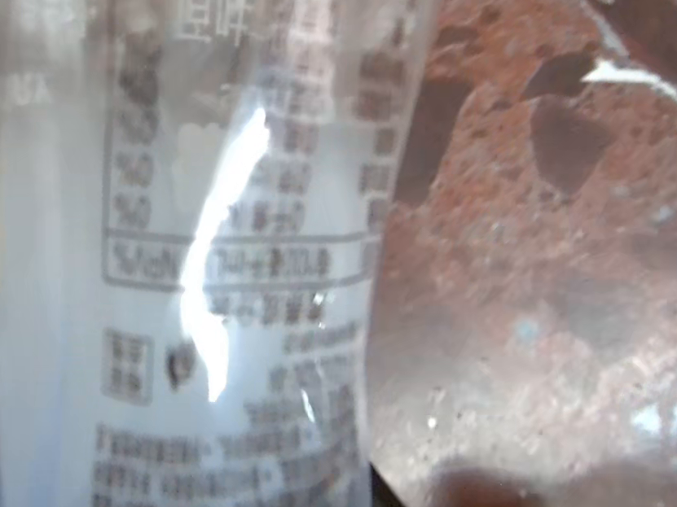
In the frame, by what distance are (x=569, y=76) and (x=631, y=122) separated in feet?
0.05

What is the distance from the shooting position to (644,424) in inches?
5.70

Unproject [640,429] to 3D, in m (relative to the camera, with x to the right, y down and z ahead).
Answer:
(0.058, 0.032, 0.145)

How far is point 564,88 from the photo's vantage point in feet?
0.41

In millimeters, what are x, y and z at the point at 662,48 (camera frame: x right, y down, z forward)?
(59, -38, 125)

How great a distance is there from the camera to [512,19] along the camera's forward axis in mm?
118

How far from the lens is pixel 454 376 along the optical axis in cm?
13.5

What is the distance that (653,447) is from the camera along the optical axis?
0.480 ft

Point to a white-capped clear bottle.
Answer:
(195, 185)

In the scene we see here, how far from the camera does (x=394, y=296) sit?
0.422 feet

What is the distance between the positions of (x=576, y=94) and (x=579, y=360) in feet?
0.17

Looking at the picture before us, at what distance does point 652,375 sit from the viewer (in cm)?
14.2

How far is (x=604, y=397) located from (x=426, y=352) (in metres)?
0.04

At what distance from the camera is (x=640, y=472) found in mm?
147

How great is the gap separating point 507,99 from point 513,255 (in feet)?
0.10
